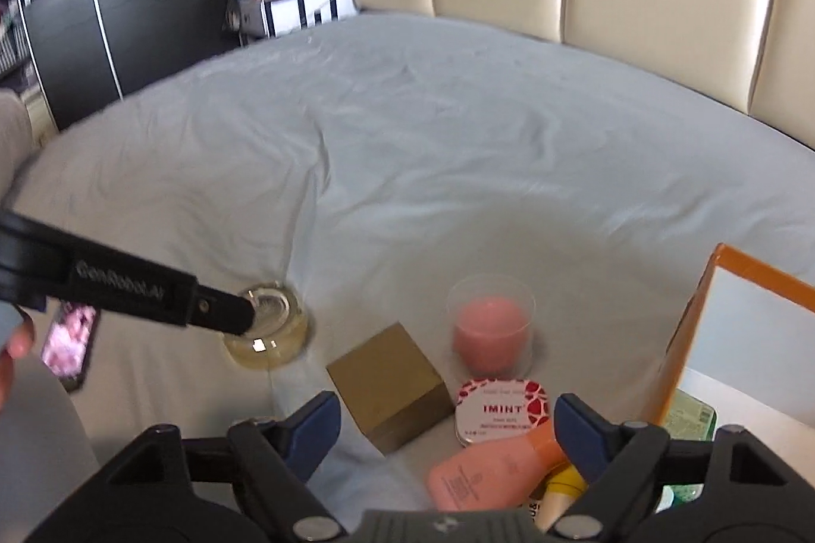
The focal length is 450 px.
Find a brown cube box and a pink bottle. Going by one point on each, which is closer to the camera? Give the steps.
Brown cube box: pixel (395, 396), depth ≈ 27.0 cm
Pink bottle: pixel (494, 474), depth ≈ 22.8 cm
Depths: 22.8 < 27.0
Answer: pink bottle
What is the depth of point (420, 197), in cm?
48.3
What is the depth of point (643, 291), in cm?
37.2
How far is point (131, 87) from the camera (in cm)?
160.5
